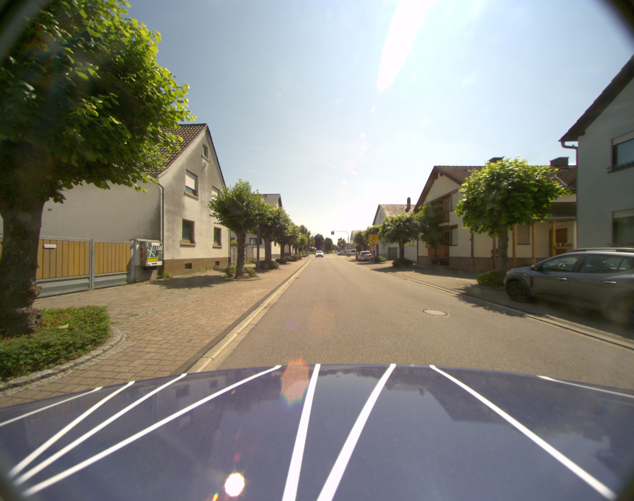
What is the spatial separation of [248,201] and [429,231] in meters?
15.9

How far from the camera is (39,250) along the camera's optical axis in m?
5.97

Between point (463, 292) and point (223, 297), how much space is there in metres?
9.60

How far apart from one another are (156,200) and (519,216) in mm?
14682

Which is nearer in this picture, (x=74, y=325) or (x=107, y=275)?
(x=74, y=325)

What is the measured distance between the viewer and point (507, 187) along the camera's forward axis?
765 centimetres

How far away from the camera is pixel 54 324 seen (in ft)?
12.1

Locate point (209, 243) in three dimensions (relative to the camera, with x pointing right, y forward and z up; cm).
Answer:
(-732, 1503, 62)

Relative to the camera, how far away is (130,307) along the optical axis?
6.08 metres

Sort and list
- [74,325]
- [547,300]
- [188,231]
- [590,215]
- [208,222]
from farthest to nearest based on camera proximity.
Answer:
[208,222], [188,231], [590,215], [547,300], [74,325]

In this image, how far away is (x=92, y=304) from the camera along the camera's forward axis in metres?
6.27

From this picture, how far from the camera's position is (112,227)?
1026cm

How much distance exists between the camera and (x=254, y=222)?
37.6 ft

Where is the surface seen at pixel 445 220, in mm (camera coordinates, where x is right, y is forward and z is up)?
(10390, 18178, 2679)

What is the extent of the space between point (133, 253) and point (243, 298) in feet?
17.3

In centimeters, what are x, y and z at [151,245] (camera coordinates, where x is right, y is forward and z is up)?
(-740, 985, 35)

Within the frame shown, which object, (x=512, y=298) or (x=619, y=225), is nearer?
(x=512, y=298)

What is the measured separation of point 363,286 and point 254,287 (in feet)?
16.8

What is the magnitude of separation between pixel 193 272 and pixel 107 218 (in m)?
4.60

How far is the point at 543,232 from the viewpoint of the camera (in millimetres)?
15079

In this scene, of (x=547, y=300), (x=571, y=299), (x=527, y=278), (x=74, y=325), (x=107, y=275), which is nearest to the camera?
(x=74, y=325)

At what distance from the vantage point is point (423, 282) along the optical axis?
1265 centimetres

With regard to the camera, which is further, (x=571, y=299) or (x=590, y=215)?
(x=590, y=215)
